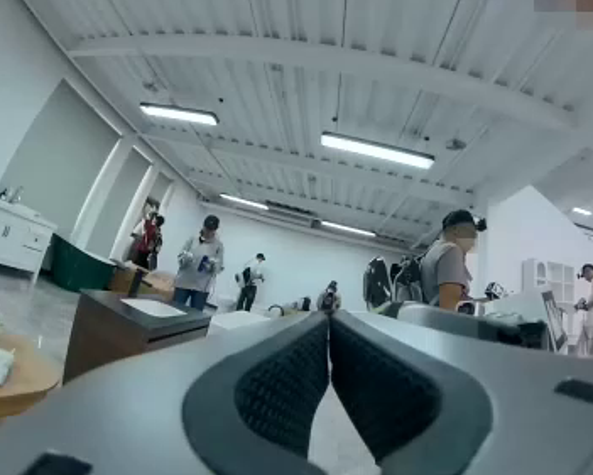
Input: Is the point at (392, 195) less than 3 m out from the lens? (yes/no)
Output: no
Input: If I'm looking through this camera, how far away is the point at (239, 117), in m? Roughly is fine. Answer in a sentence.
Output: The distance between the lens and the point at (239, 117) is 3.03 m.
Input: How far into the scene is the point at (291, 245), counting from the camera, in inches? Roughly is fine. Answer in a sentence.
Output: The range from the camera to the point at (291, 245) is 215 in.
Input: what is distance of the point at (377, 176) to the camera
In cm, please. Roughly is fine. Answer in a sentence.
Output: Looking through the camera, the point at (377, 176) is about 339 cm away.
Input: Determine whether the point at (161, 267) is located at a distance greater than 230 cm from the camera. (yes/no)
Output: yes
